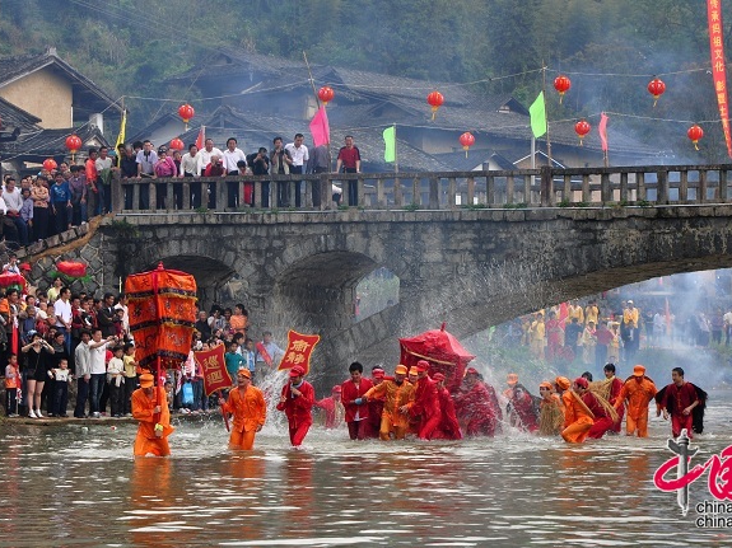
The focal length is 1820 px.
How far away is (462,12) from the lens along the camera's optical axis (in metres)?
73.1

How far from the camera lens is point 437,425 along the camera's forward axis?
2462 centimetres

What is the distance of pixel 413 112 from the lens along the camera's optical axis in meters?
60.3

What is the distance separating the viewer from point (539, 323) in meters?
48.1

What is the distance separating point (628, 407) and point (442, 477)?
7866 millimetres

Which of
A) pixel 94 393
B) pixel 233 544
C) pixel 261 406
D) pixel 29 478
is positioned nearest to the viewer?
pixel 233 544

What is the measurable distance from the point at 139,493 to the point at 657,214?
15.9 m

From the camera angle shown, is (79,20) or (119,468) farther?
(79,20)

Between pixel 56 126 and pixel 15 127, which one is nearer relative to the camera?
pixel 15 127

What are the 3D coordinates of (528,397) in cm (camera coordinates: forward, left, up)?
(2648, -238, -180)

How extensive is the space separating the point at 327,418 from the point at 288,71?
119 ft

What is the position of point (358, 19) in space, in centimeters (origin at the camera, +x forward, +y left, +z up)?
(7438, 31, 1042)

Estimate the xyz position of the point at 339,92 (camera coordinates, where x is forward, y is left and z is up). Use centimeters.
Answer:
(6184, 91, 620)

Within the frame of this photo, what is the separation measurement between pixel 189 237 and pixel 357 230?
11.4 feet

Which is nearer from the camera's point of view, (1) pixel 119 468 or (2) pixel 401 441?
(1) pixel 119 468

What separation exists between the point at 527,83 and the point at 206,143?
1394 inches

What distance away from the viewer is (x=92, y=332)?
2861 cm

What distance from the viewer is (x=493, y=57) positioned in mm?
72123

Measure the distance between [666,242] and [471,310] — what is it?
410 cm

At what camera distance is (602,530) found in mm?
14531

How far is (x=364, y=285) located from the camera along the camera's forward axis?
53.7 metres

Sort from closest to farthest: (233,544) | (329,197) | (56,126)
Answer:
(233,544), (329,197), (56,126)

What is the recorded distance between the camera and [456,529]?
14593 millimetres
